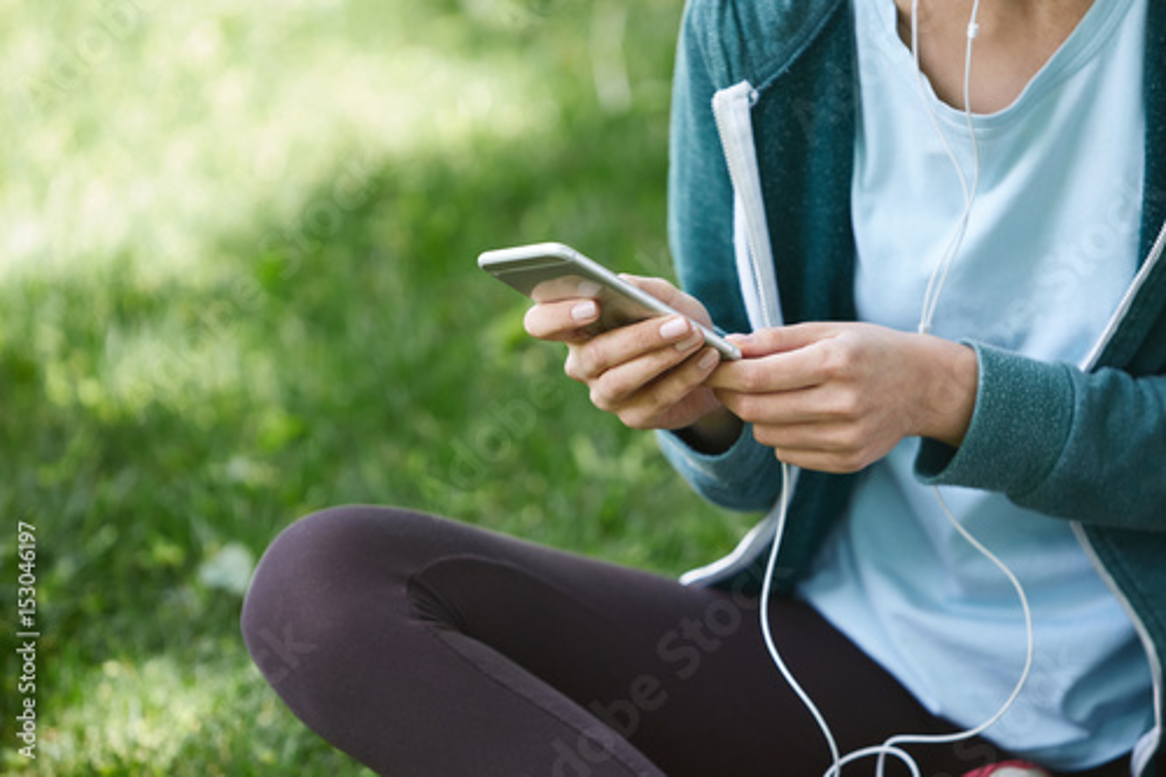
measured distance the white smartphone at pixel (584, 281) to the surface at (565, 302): 31 millimetres
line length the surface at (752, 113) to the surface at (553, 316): 187 millimetres
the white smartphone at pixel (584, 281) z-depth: 1080 millimetres
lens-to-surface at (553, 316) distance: 1111 millimetres
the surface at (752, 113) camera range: 1215 millimetres
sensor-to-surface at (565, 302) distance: 1108 millimetres
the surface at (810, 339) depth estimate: 1108 millimetres
